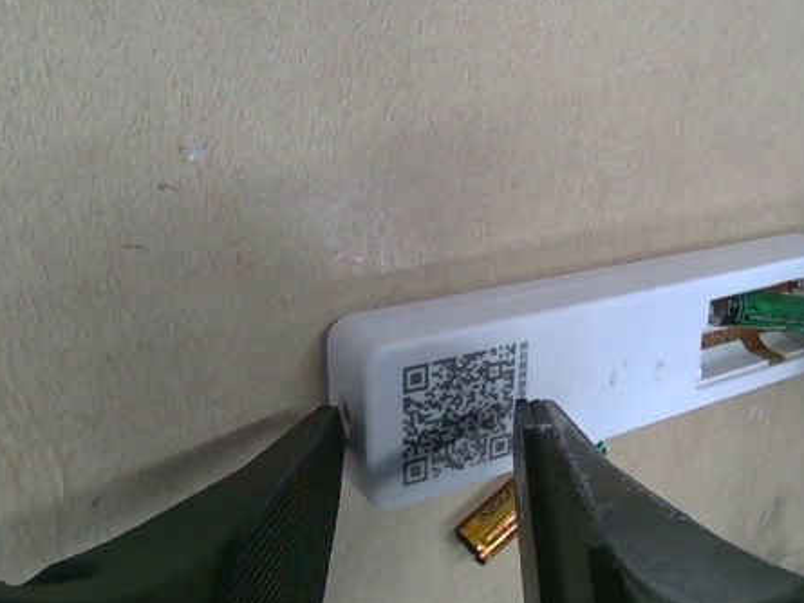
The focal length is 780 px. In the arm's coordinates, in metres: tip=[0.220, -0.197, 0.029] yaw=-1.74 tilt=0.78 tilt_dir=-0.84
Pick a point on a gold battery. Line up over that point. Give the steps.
Gold battery: pixel (486, 531)
Where the gripper would land: (438, 413)
Error right in the picture: about 0.023 m
Error up in the picture: about -0.043 m
Picture right, in the arm's axes = (cos(yaw), sin(yaw)) = (cos(-1.74), sin(-1.74)) = (-0.168, -0.986)
Picture up, in the arm's axes = (-sin(yaw), cos(yaw)) = (0.986, -0.168)
Move = error right * picture right + error up * picture up = 0.023 * (-0.168, -0.986) + (-0.043) * (0.986, -0.168) = (-0.046, -0.015) m
New position = tip + move = (0.220, -0.197) + (-0.046, -0.015) = (0.174, -0.212) m
Length of the move = sqrt((-0.046)^2 + (-0.015)^2) = 0.048 m
Lined up before the move (within 0.02 m)? 0.048 >= 0.02, so no
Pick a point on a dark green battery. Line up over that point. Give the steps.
Dark green battery: pixel (763, 311)
Where the gripper would land: (438, 413)
Error right in the picture: about 0.092 m
Error up in the picture: about 0.007 m
Picture right, in the arm's axes = (cos(yaw), sin(yaw)) = (cos(-1.74), sin(-1.74)) = (-0.168, -0.986)
Picture up, in the arm's axes = (-sin(yaw), cos(yaw)) = (0.986, -0.168)
Move = error right * picture right + error up * picture up = 0.092 * (-0.168, -0.986) + 0.007 * (0.986, -0.168) = (-0.009, -0.092) m
New position = tip + move = (0.220, -0.197) + (-0.009, -0.092) = (0.211, -0.289) m
Length of the move = sqrt((-0.009)^2 + (-0.092)^2) = 0.092 m
Lined up before the move (within 0.02 m)? 0.092 >= 0.02, so no
